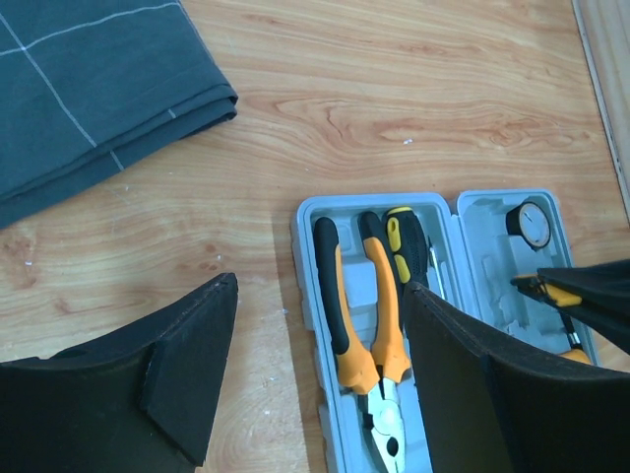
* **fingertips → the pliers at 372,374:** 101 millimeters
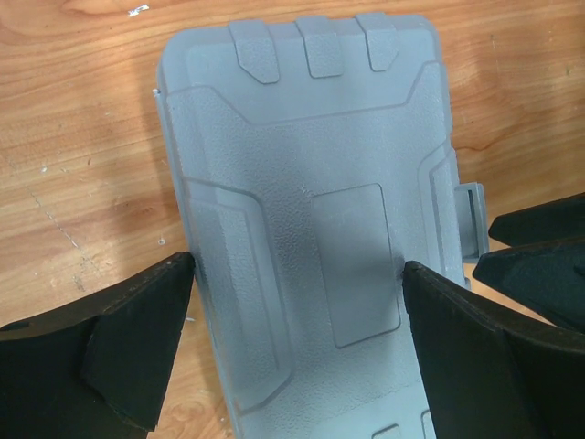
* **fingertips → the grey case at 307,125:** 57 millimeters
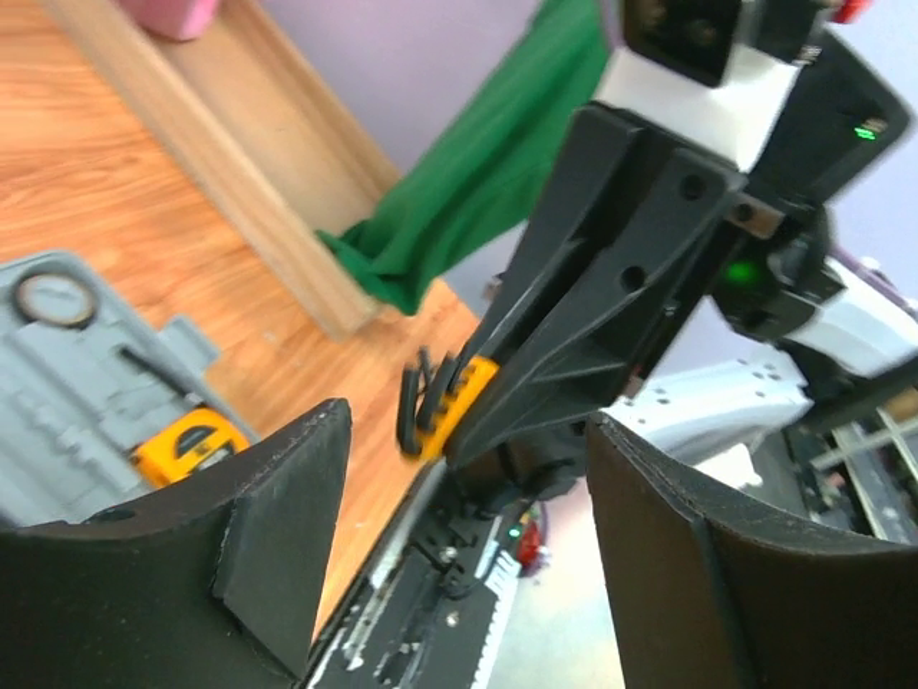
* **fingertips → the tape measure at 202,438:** 270 millimeters
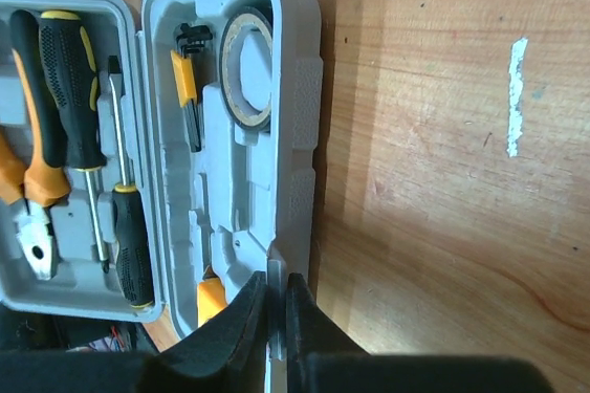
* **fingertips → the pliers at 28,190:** 189 millimeters
